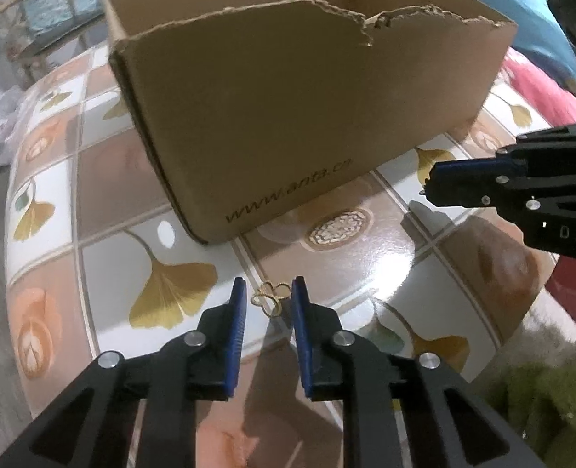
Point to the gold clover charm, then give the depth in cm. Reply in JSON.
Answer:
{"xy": [269, 299], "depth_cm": 13.3}

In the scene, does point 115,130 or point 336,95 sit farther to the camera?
point 115,130

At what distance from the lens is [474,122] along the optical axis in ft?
0.716

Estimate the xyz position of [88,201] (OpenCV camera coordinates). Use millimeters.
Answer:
(-136, -21, 157)

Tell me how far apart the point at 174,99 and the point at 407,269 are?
0.443ft

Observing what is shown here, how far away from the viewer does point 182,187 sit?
0.098m

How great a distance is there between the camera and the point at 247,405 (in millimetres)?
107

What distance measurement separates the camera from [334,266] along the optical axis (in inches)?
5.63

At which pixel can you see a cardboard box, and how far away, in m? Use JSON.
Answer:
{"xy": [291, 108], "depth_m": 0.094}

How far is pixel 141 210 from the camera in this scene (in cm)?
15.6

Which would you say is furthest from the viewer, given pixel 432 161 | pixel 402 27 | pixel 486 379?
pixel 432 161

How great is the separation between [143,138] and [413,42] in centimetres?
11.4

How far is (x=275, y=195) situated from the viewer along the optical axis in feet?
0.447

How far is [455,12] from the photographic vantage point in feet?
0.553

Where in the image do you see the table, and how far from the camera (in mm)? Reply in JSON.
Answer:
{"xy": [360, 274], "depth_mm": 141}

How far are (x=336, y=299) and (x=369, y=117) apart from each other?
0.090 meters

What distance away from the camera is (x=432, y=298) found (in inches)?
5.31

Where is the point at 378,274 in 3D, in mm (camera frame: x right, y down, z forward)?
(47, 22, 141)

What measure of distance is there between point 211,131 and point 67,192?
15.7 cm

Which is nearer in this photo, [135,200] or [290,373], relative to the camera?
[290,373]
